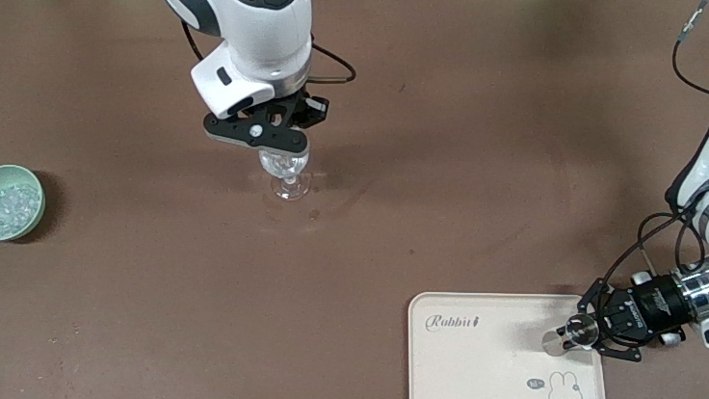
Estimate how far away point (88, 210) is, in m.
1.12
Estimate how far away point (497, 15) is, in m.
1.25
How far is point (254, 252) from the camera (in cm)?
109.4
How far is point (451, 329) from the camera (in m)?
1.03
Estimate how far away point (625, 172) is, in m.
1.12
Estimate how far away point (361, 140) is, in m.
1.16
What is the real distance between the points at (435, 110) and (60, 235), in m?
0.71
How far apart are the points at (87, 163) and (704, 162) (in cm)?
101.5
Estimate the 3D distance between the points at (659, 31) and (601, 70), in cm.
14.9
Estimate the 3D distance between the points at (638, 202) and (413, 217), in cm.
39.2
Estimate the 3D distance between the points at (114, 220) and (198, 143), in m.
0.20
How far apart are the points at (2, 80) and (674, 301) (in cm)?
121.8
